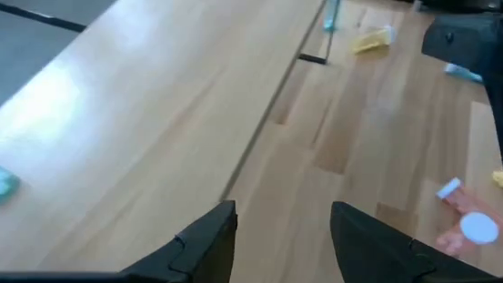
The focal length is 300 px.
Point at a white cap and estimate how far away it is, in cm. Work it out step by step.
Pixel: (479, 228)
Endpoints: (460, 228), (497, 228)
Size in pixels = 497 - 460 = 37 px
Physical size: about 3.1 cm
Distance = focal length * physical size / size in pixels = 300 * 3.1 / 37 = 25.1 cm
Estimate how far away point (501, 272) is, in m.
0.284
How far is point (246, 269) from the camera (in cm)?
29.7
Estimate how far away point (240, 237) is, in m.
0.314
